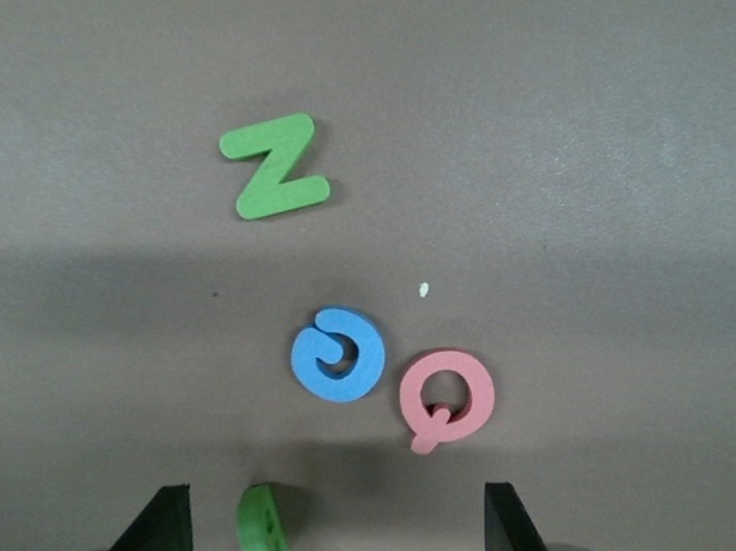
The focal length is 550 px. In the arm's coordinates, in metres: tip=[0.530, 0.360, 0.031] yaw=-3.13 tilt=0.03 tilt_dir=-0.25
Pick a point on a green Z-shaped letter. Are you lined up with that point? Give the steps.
Green Z-shaped letter: at (274, 166)
Spot straight below the gripper: (345, 454)
Gap right in the image: about -0.020 m
Gap up in the image: about 0.101 m
Image right, in the arm's axes = (cos(yaw), sin(yaw)) = (cos(-3.13), sin(-3.13)) = (-1.000, -0.012)
Image up, in the arm's axes = (-sin(yaw), cos(yaw)) = (0.012, -1.000)
Move = gap right * image right + gap up * image up = -0.020 * (-1.000, -0.012) + 0.101 * (0.012, -1.000) = (0.021, -0.101) m
Target = tip + move = (0.530, 0.360) + (0.021, -0.101) = (0.551, 0.259) m
Distance to move = sqrt(0.021^2 + (-0.101)^2) = 0.103 m
Lined up (within 0.02 m)? 0.103 >= 0.02, so no
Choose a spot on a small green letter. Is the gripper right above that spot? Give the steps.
Small green letter: at (262, 530)
Spot straight below the gripper: (345, 454)
Gap right in the image: about -0.026 m
Gap up in the image: about -0.017 m
Image right, in the arm's axes = (cos(yaw), sin(yaw)) = (cos(-3.13), sin(-3.13)) = (-1.000, -0.012)
Image up, in the arm's axes = (-sin(yaw), cos(yaw)) = (0.012, -1.000)
Move = gap right * image right + gap up * image up = -0.026 * (-1.000, -0.012) + (-0.017) * (0.012, -1.000) = (0.026, 0.017) m
Target = tip + move = (0.530, 0.360) + (0.026, 0.017) = (0.556, 0.377) m
Distance to move = sqrt(0.026^2 + 0.017^2) = 0.031 m
Lined up (within 0.02 m)? 0.031 >= 0.02, so no
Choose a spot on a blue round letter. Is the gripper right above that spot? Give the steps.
Blue round letter: at (338, 355)
Spot straight below the gripper: (345, 454)
Gap right in the image: about -0.001 m
Gap up in the image: about 0.038 m
Image right, in the arm's axes = (cos(yaw), sin(yaw)) = (cos(-3.13), sin(-3.13)) = (-1.000, -0.012)
Image up, in the arm's axes = (-sin(yaw), cos(yaw)) = (0.012, -1.000)
Move = gap right * image right + gap up * image up = -0.001 * (-1.000, -0.012) + 0.038 * (0.012, -1.000) = (0.001, -0.038) m
Target = tip + move = (0.530, 0.360) + (0.001, -0.038) = (0.531, 0.322) m
Distance to move = sqrt(0.001^2 + (-0.038)^2) = 0.038 m
Lined up (within 0.02 m)? 0.038 >= 0.02, so no
